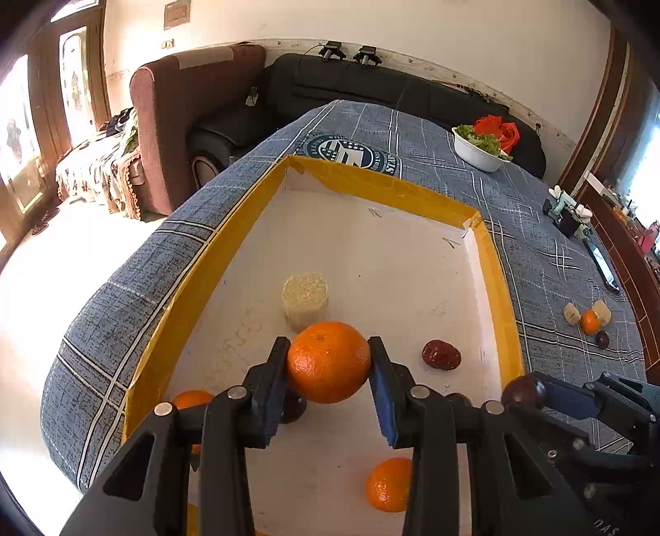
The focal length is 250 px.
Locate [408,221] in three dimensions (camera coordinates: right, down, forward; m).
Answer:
(0.090, -0.063, 0.273)

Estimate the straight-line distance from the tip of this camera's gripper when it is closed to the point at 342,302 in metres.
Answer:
0.07

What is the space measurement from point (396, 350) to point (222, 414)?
0.14m

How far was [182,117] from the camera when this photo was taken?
901mm

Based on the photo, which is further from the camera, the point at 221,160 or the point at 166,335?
the point at 221,160

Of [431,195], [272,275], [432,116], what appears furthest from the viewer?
[432,116]

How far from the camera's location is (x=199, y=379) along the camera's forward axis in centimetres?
13.6

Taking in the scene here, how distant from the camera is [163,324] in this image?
0.12m

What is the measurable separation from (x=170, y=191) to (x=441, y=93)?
5.286ft

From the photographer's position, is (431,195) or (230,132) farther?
(230,132)

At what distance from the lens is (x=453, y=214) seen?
0.26 meters

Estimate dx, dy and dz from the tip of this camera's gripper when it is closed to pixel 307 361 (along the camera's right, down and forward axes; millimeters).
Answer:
(-8, -2, -36)

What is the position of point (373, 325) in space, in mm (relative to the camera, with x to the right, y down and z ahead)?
(34, 36, 186)

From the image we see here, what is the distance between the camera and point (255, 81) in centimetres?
120.9

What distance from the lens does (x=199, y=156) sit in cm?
107.0

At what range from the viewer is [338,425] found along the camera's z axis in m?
0.14

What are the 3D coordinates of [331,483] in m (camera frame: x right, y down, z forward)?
(0.001, 0.120, 0.112)

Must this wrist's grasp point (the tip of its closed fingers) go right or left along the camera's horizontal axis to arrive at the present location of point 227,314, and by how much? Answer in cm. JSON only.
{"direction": "left", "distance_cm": 7.1}

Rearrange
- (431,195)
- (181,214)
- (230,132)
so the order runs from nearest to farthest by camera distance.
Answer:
(181,214), (431,195), (230,132)

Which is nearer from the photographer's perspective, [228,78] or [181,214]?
[181,214]

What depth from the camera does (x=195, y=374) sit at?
13.7 centimetres

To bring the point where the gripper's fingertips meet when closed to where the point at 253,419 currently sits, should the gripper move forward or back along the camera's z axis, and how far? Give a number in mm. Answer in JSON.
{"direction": "back", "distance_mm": 62}

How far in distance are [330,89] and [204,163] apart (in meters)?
0.82

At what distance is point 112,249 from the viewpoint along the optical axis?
106.9 cm

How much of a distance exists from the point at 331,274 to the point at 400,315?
6.5 cm

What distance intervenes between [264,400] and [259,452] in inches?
3.03

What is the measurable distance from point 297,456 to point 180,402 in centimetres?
7.3
